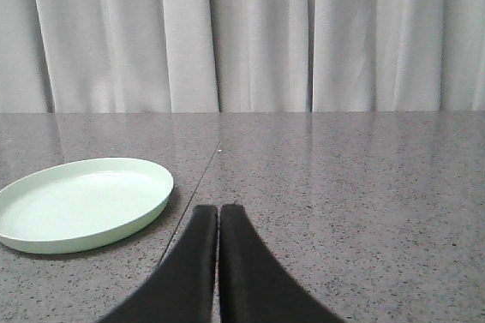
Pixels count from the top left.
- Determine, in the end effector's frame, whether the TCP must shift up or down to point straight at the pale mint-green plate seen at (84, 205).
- down
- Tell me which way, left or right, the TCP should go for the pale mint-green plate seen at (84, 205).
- left
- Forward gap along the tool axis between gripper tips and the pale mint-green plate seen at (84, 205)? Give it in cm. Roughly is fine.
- 29 cm
